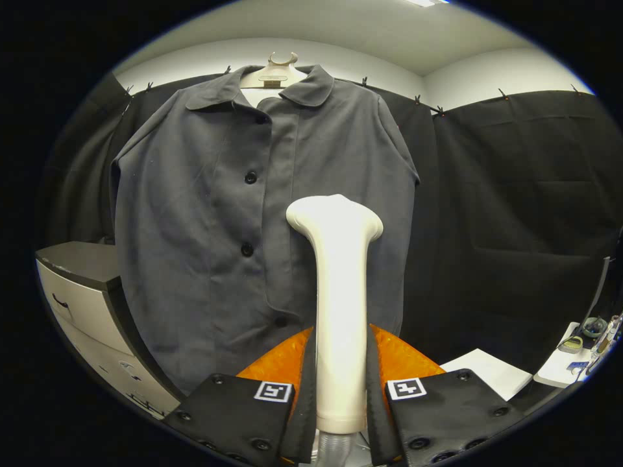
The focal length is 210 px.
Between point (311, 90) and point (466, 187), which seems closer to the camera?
point (311, 90)

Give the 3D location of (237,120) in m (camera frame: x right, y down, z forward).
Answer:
(-0.110, -0.182, 0.246)

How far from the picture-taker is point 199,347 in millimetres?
218

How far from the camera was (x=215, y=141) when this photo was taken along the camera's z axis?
24.3cm

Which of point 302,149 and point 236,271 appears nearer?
point 236,271

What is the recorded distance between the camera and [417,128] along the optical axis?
1055 millimetres

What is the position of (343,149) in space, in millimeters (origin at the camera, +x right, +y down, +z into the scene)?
(42, -138, 279)

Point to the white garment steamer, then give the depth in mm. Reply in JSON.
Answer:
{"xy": [339, 285], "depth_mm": 133}

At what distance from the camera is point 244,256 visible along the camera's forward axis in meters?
0.245

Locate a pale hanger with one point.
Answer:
(274, 73)

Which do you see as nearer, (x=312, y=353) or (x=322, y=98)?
(x=312, y=353)

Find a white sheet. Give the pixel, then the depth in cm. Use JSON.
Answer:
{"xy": [491, 373], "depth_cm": 40.5}

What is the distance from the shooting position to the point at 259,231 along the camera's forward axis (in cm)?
24.4

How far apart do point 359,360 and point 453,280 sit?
1.182m

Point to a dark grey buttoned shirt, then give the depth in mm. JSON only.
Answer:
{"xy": [206, 214], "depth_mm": 238}

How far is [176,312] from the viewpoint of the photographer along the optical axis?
21.5cm

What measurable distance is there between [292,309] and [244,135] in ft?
0.876

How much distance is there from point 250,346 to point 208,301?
86 mm

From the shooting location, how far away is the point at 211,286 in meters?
0.234

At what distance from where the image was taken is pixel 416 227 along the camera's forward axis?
3.381ft

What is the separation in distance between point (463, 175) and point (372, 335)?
129.2cm
